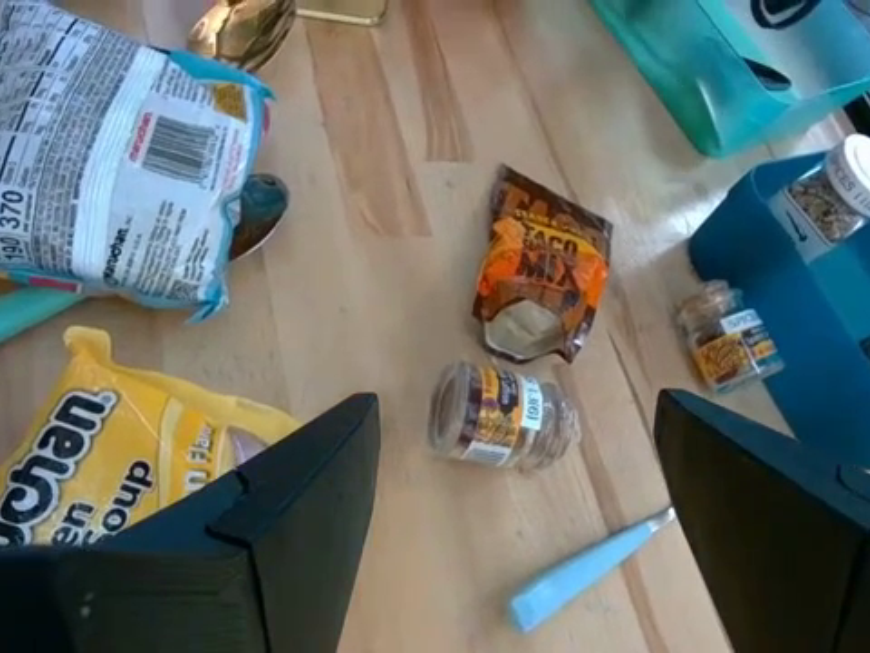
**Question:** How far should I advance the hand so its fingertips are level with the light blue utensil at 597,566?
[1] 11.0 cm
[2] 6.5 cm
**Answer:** [1] 11.0 cm

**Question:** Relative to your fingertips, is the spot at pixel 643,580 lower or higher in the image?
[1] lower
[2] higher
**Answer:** [1] lower

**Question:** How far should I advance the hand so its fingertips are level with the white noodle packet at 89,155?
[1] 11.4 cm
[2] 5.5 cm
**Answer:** [1] 11.4 cm

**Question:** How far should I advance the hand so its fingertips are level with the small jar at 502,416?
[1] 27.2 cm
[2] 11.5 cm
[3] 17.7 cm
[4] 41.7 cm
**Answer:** [2] 11.5 cm

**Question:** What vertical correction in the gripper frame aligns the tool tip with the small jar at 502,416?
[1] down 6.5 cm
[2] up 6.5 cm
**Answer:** [1] down 6.5 cm

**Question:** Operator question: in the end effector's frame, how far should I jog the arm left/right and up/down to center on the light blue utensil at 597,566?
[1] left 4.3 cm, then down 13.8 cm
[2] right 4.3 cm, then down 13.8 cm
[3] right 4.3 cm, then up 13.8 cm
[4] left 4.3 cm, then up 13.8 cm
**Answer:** [2] right 4.3 cm, then down 13.8 cm

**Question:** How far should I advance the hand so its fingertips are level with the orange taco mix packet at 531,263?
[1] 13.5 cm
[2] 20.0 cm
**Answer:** [2] 20.0 cm

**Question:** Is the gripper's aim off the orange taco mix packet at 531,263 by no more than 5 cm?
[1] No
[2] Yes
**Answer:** [2] Yes

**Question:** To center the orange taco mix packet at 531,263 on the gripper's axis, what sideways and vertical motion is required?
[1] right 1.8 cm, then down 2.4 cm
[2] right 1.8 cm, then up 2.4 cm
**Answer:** [1] right 1.8 cm, then down 2.4 cm

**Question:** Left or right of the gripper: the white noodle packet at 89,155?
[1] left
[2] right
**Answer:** [1] left

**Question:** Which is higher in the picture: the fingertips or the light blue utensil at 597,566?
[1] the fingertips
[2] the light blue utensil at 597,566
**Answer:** [1] the fingertips

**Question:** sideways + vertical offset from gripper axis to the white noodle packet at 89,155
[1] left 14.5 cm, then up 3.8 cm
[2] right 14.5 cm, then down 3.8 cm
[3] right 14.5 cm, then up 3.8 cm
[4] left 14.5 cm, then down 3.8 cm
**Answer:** [1] left 14.5 cm, then up 3.8 cm

